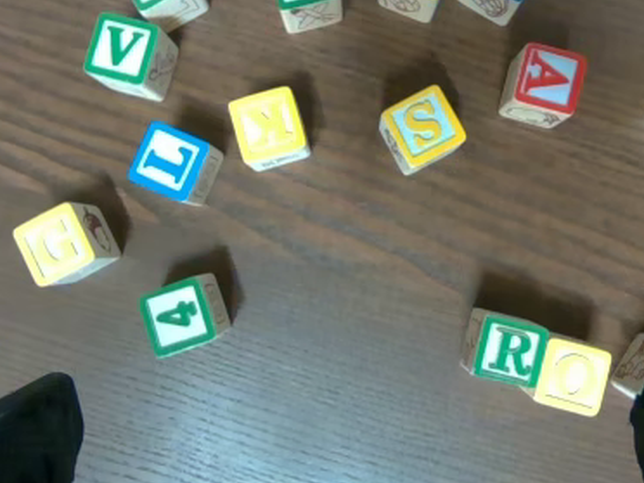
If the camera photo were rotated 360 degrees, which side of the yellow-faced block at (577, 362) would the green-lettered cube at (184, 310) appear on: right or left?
left
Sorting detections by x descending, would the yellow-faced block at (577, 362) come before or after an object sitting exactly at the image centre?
before
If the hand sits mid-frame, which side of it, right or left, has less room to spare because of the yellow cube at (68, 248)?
left
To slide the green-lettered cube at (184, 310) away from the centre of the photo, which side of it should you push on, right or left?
right
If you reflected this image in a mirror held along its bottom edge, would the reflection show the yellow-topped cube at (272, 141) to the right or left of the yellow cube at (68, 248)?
right
